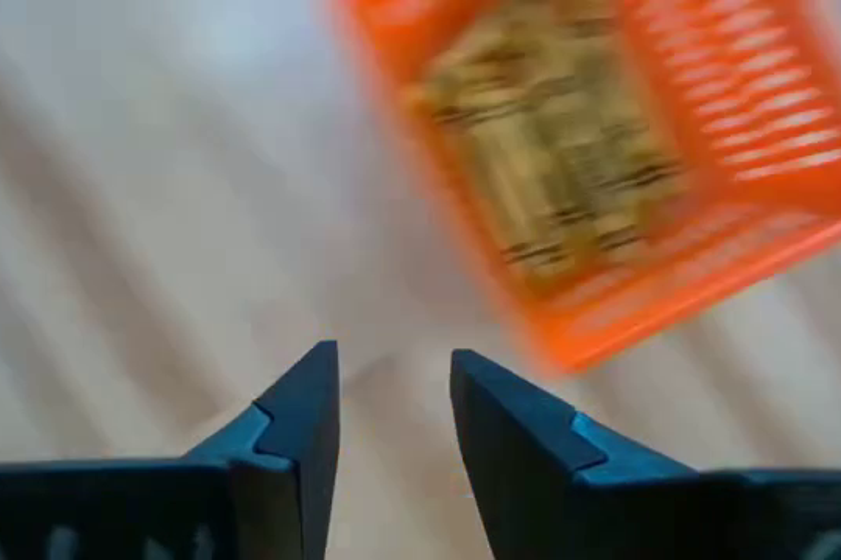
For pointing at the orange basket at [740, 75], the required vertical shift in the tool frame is up.
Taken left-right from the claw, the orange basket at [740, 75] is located 0.118 metres right.
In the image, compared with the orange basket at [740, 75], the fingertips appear lower.
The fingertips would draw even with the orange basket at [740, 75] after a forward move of 0.086 metres.
